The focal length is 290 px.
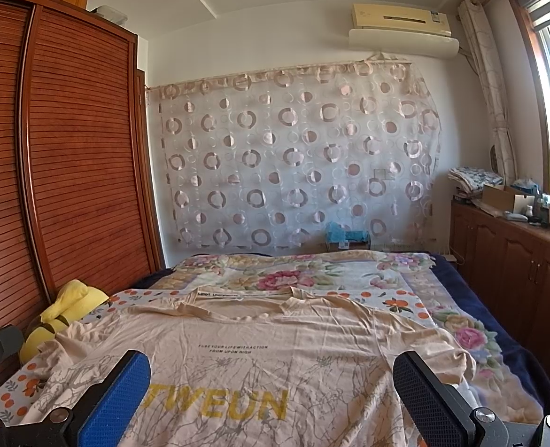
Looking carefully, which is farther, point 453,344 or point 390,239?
point 390,239

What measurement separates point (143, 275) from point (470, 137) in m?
2.475

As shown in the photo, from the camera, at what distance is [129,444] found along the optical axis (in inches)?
8.66

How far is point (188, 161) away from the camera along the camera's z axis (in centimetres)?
230.5

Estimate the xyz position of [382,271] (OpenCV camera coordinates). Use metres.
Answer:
(0.513, 0.216, 1.353)

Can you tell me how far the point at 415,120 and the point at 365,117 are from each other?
15.53 inches

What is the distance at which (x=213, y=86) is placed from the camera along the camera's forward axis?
7.191ft

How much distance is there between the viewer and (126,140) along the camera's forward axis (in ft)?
4.230

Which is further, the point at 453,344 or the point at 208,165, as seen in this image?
the point at 208,165

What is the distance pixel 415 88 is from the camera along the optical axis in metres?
1.962

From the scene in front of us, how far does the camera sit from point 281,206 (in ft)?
7.534

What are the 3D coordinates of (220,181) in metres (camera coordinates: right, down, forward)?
(-0.418, -0.335, 2.310)

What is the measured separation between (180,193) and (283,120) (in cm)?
99.6

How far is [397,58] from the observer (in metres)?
1.945

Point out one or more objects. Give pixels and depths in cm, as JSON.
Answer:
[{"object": "floral cover", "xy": [301, 274], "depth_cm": 137.9}]

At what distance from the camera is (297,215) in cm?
229.6

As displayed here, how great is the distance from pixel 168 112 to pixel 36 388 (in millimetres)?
2349

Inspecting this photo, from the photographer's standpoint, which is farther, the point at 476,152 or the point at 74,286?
the point at 476,152
